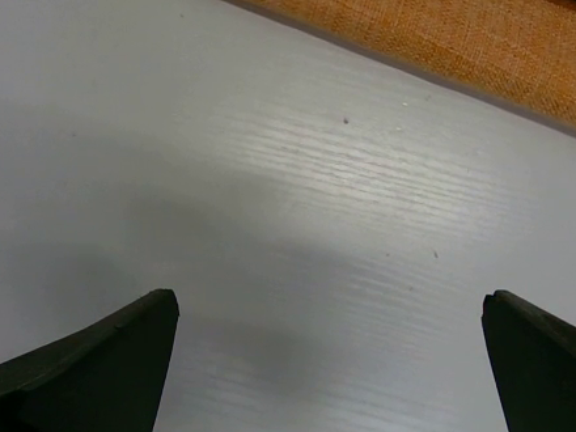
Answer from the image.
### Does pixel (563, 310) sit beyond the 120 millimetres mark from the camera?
yep

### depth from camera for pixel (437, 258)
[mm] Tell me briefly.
Depth: 242 millimetres.

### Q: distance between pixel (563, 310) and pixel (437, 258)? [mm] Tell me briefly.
Around 74 millimetres.

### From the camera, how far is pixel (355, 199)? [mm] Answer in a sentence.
It's 238 millimetres away.

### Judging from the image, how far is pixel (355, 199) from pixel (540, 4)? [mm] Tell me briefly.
Best guess: 123 millimetres.

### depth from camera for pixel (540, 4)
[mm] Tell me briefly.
226 millimetres, roughly.

